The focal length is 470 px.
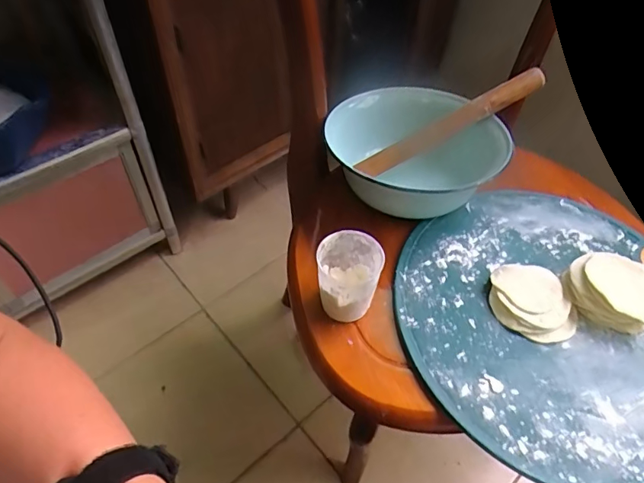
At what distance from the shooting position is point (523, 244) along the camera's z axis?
0.543 metres

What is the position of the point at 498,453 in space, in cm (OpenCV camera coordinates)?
(14.8, 17.8, 39.5)

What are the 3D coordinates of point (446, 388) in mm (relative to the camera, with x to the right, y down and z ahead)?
(114, 135, 430)

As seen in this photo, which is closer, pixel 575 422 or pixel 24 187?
pixel 575 422

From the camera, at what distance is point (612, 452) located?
0.397 metres

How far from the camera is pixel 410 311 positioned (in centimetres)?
48.3

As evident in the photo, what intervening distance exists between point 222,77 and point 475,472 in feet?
2.804

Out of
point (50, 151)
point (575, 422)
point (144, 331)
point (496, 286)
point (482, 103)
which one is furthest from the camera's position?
point (144, 331)

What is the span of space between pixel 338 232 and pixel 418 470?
1.796 feet

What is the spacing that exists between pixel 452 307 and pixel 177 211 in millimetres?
743

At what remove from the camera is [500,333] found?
1.535 ft

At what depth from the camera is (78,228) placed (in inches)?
32.46

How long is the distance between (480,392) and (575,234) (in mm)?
250

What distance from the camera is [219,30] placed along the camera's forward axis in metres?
0.813

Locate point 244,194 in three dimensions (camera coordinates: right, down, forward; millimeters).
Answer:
(-182, -110, 1103)

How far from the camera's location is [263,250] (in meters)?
1.021

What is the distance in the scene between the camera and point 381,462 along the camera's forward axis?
2.661 feet

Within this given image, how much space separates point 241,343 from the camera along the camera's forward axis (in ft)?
3.089

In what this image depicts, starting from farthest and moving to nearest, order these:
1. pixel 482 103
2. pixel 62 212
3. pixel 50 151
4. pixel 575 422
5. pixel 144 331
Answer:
pixel 144 331 → pixel 62 212 → pixel 50 151 → pixel 482 103 → pixel 575 422

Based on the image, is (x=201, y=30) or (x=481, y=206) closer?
(x=481, y=206)

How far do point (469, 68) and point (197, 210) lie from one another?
883 millimetres

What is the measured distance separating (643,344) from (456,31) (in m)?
1.030

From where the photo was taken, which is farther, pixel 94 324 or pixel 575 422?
pixel 94 324
